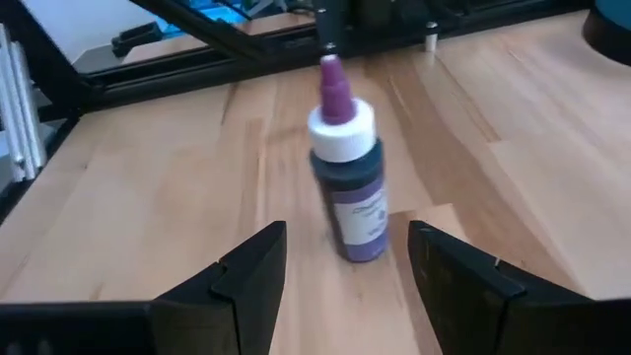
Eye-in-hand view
What's the depth of the spot at (5,61) in this frame (inches)? Round it.
Answer: That's 12 inches.
Can you tell how far the spot at (410,150) is from the camera (inches)? Round it.
Answer: About 10 inches.
Tell me how far it is between the spot at (5,61) and the spot at (111,190). Use inches. Round it.
Answer: Just about 7 inches.
Compute the norm of the vector from the spot at (169,242) to the spot at (608,129). Use inches. Round it.
Answer: Roughly 13 inches in a straight line.
How far is it from the spot at (401,152) over to the spot at (477,229) (inches)? Round it.
Answer: ~3 inches
